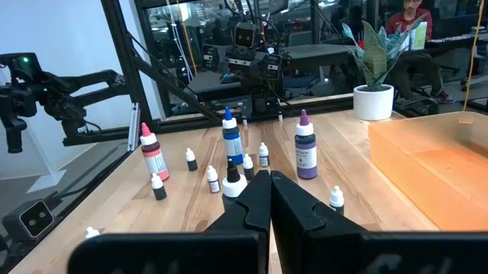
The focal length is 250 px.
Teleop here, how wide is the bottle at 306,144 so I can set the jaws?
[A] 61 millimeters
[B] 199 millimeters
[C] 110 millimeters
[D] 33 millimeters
[D] 33 millimeters
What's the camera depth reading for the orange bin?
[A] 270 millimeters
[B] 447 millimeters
[B] 447 millimeters
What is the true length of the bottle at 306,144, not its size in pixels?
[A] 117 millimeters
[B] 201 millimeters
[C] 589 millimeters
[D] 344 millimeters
[A] 117 millimeters
